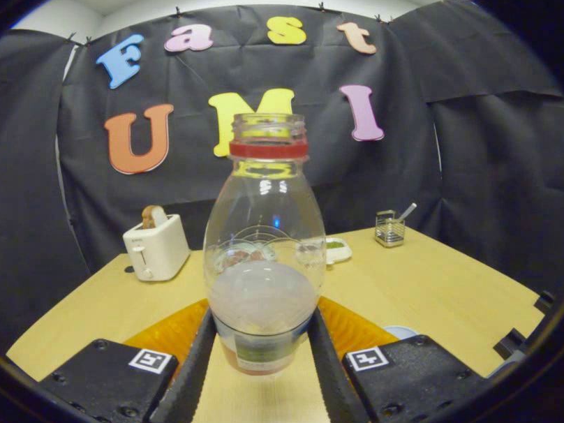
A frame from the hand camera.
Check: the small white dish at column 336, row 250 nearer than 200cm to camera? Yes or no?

Yes

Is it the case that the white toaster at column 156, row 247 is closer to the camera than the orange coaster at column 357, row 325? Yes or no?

No

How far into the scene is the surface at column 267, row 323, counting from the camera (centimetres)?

~9.6cm

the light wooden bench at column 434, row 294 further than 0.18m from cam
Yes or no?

Yes

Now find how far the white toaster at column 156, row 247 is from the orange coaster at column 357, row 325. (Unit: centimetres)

~55.8cm

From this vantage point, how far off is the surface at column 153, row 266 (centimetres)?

~52.5cm

